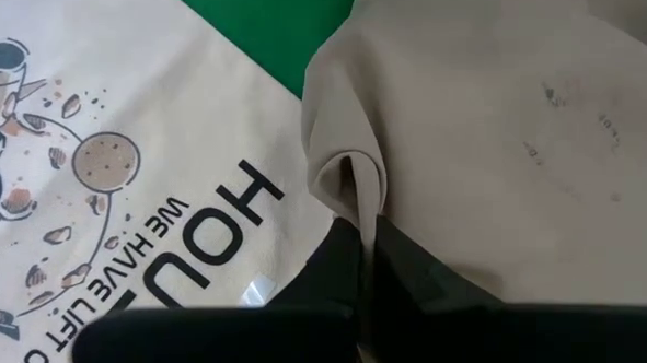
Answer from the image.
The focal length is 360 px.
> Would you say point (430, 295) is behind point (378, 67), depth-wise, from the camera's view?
no
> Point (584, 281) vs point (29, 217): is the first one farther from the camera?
no
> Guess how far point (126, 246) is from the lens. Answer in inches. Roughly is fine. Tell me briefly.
8 inches.
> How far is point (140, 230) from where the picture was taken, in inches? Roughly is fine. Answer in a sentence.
Point (140, 230) sits about 8 inches away.
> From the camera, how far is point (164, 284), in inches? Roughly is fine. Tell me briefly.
Approximately 8 inches.
